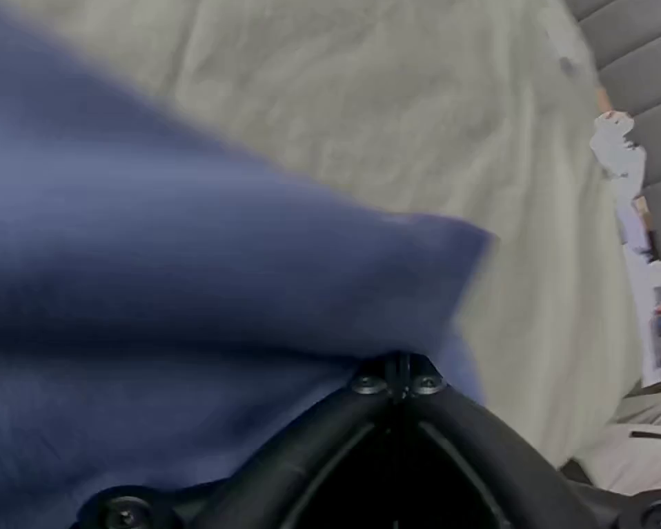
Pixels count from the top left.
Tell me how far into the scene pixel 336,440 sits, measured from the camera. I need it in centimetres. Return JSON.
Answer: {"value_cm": 7.9}
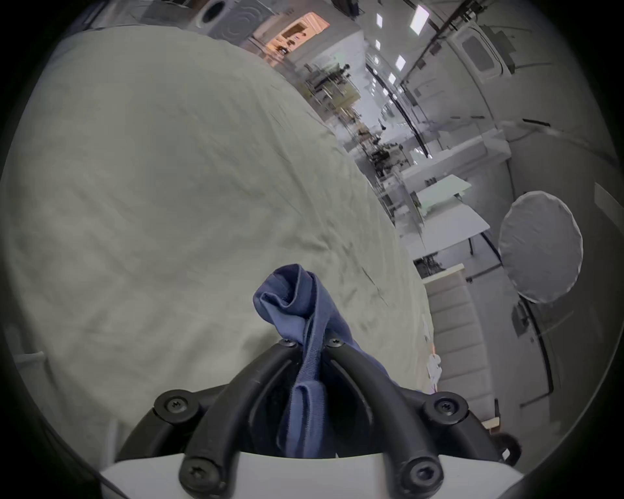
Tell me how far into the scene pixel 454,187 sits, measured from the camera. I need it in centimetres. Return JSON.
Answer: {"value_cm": 322.1}
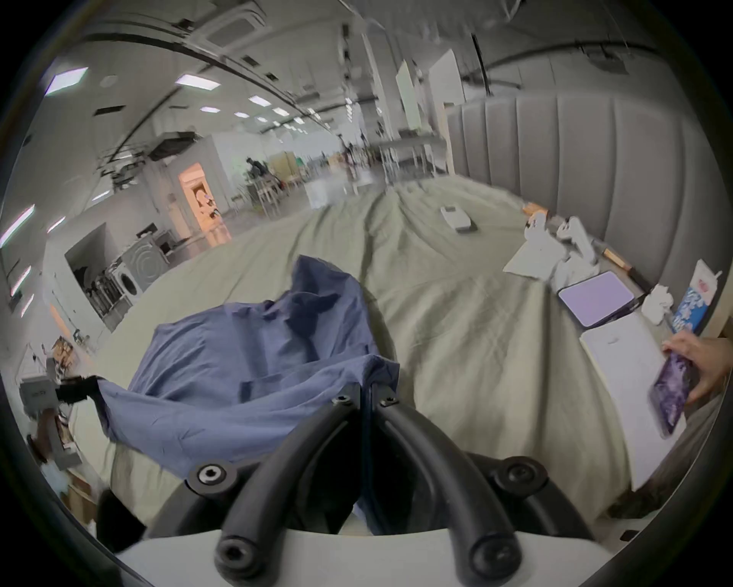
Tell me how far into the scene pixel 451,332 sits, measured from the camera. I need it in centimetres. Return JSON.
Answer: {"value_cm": 25.1}
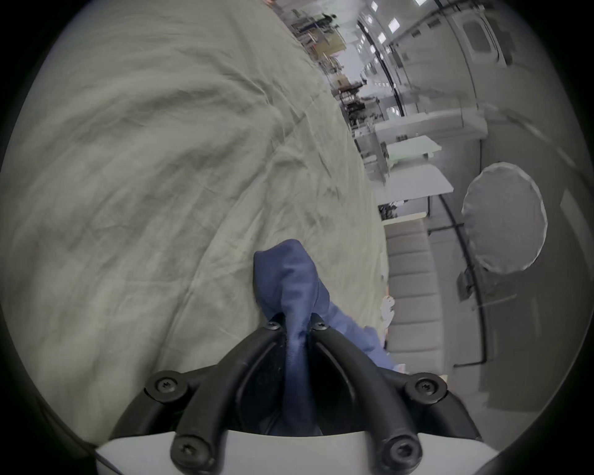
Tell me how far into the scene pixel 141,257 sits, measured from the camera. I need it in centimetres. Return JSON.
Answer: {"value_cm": 6.1}
